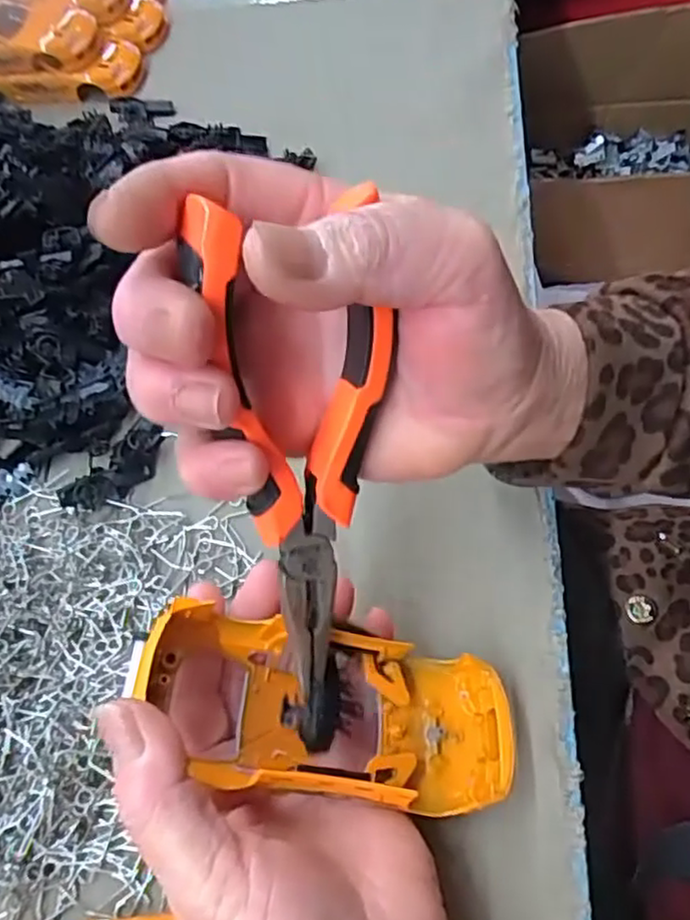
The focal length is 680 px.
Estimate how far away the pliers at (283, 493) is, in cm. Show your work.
Edge pixels: (208, 199), (329, 625)
Real size across the line of sight ≈ 12.9 cm
Size in pixels = √((329 - 208)² + (625 - 199)²) = 443 px
Depth = focal length · real size / size in pixels = 680 · 12.9 / 443 = 19.8 cm
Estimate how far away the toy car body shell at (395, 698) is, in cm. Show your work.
Edge pixels: (133, 681), (516, 759)
Real size across the line of sight ≈ 13.7 cm
Size in pixels = √((516 - 133)² + (759 - 681)²) = 391 px
Depth = focal length · real size / size in pixels = 680 · 13.7 / 391 = 23.8 cm
